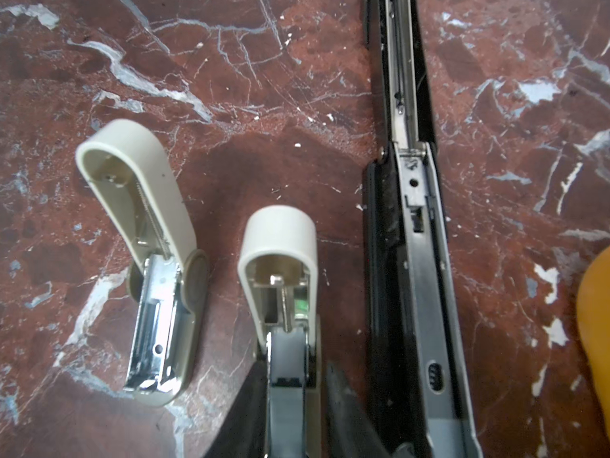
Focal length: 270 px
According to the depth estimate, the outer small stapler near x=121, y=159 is 8.1 cm from the camera.
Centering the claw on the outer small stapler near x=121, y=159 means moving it 5.1 cm left and 6.7 cm up.
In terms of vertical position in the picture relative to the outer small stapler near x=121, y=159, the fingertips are further down.
